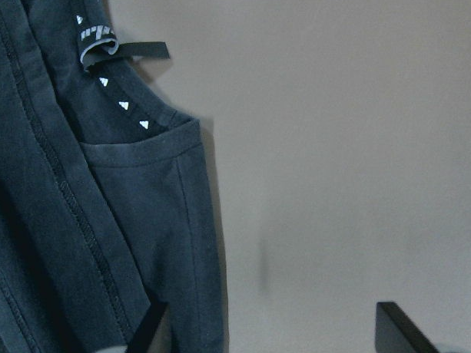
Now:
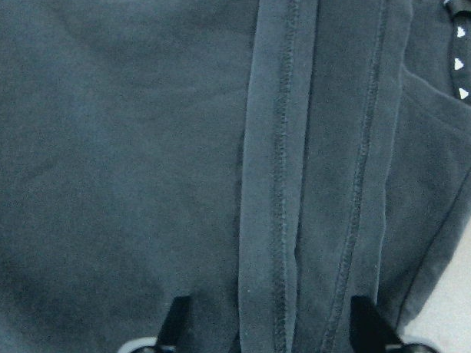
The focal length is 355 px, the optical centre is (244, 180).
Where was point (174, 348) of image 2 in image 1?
on the gripper
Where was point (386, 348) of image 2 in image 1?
on the gripper
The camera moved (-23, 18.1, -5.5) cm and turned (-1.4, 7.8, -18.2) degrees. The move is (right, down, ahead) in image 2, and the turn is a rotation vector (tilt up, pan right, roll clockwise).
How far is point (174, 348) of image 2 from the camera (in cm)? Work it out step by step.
In image 1: it moves with the camera, so can't triangulate
Depth by eye ~ 11.5 cm
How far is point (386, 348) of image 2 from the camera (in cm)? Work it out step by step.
In image 1: it moves with the camera, so can't triangulate
Depth by eye ~ 11.3 cm
